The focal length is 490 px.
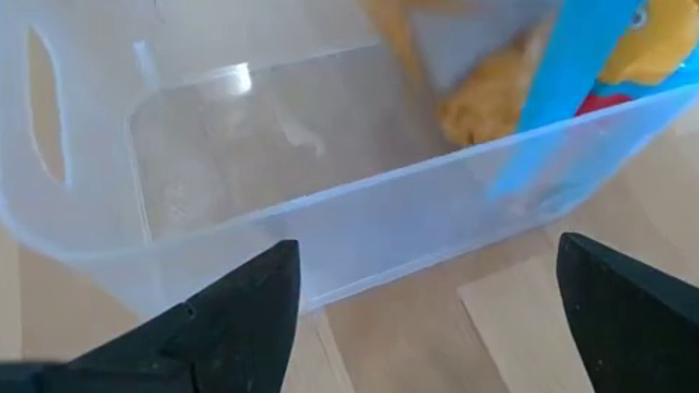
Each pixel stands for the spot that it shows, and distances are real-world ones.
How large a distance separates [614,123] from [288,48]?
16.6 centimetres

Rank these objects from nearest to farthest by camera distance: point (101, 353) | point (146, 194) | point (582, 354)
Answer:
point (101, 353) → point (582, 354) → point (146, 194)

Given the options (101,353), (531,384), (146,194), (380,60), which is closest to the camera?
(101,353)

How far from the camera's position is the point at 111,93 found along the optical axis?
0.719 feet

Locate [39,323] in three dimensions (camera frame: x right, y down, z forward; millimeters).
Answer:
(-101, 41, 166)

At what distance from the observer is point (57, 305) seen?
0.169m

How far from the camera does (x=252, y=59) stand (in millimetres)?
240

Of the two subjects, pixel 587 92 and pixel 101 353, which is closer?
pixel 101 353

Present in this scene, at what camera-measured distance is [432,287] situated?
17.9cm

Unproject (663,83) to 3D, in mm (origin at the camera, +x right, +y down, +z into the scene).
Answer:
(89, -32, 132)

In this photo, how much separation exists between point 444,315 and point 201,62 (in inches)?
6.40

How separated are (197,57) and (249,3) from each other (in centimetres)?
4.6

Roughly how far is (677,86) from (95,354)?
0.506 feet

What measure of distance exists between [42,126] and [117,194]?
0.176ft

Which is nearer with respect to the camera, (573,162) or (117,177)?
(573,162)

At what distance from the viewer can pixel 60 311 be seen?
0.168 metres

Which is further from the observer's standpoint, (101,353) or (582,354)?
(582,354)

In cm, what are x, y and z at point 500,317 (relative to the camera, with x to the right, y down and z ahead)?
(5.5, 4.3, 17.4)

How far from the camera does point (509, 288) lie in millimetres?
180

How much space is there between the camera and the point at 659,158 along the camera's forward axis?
0.218m

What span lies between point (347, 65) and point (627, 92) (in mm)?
141

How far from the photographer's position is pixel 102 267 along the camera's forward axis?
105mm

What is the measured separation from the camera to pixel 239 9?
0.841 feet
